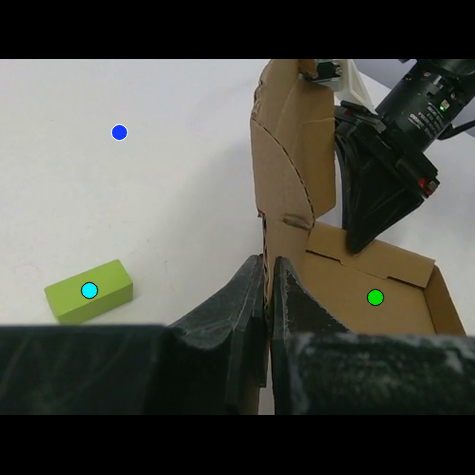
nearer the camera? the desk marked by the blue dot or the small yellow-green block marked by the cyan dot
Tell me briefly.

I'd say the small yellow-green block.

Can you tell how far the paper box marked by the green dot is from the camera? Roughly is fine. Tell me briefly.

It's 337 mm away.

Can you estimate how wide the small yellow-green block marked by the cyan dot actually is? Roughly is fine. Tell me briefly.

That'd be about 31 mm.

